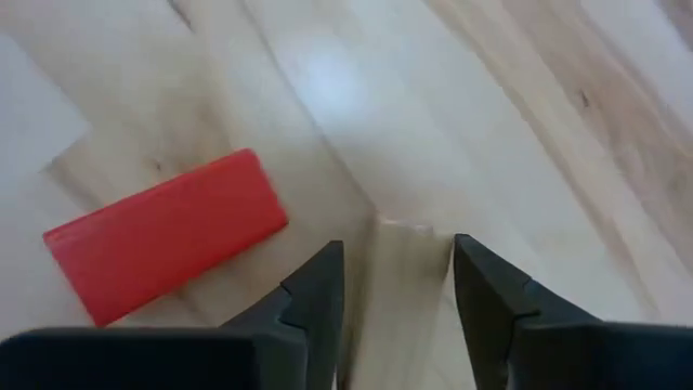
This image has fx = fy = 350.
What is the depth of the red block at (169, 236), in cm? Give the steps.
Physical size ≈ 2.8 cm
Opposite edges: (147, 191), (190, 277)
Size in the image = √((190 − 147)² + (277 − 191)²) = 96 px
Depth = focal length × physical size / size in the image = 350 × 2.8 / 96 = 10.2 cm
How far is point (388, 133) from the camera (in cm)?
11.7
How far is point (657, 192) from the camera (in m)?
0.125
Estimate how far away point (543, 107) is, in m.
0.120
